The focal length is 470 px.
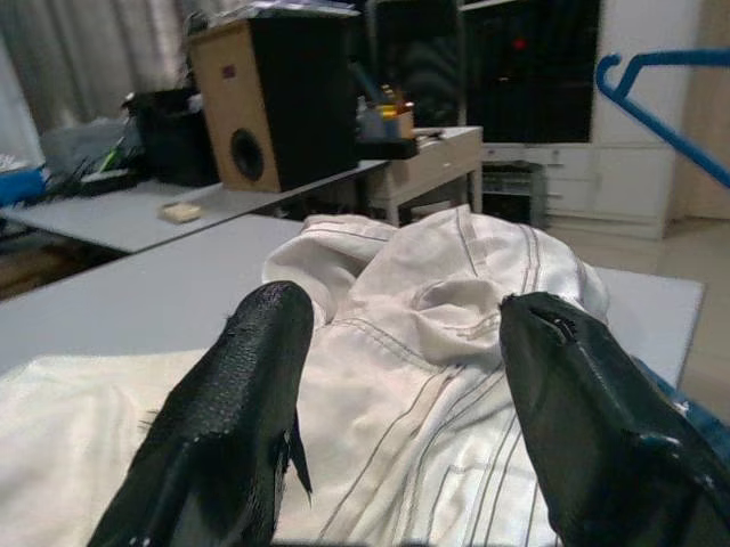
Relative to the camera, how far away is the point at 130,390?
1.086 feet

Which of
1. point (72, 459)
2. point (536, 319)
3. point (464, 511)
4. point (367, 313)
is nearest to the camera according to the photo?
point (536, 319)

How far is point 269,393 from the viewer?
0.067 m

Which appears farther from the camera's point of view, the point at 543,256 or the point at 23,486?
the point at 543,256

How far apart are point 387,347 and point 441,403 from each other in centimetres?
5.5

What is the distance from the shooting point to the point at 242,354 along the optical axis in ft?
0.232

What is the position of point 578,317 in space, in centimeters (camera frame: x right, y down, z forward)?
(3.6, 0.7, 8.0)

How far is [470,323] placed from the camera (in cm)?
29.6

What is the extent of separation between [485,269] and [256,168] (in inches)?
29.71

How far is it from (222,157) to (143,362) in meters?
0.775

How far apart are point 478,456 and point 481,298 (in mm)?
111

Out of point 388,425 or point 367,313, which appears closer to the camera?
point 388,425

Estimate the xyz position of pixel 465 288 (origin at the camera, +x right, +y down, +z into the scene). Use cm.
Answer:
(6.8, 0.9, 32.4)

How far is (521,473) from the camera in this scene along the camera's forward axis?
8.88 inches

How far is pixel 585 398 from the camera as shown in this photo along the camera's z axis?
0.217 ft

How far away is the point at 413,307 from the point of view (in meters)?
0.333

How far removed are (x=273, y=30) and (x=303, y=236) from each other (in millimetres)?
646

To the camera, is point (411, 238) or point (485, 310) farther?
point (411, 238)

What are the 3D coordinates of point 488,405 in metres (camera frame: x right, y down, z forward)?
(0.068, 0.073, 0.261)

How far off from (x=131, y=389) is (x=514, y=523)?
26.9cm

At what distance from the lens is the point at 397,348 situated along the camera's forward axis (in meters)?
0.298

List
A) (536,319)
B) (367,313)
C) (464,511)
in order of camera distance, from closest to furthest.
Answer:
(536,319) → (464,511) → (367,313)

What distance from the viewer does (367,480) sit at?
22.8 centimetres
